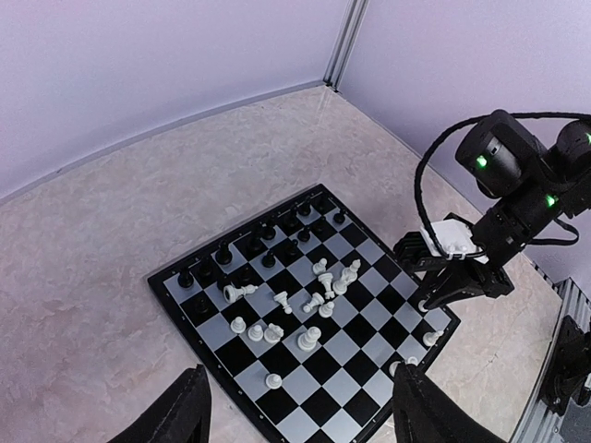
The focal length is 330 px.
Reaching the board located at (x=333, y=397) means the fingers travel 0.038 meters to the right, 0.206 meters down and 0.128 meters forward.
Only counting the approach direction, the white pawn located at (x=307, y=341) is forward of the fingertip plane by 0.166 meters.
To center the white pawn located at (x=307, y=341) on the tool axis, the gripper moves 0.010 meters to the right and 0.157 meters down.
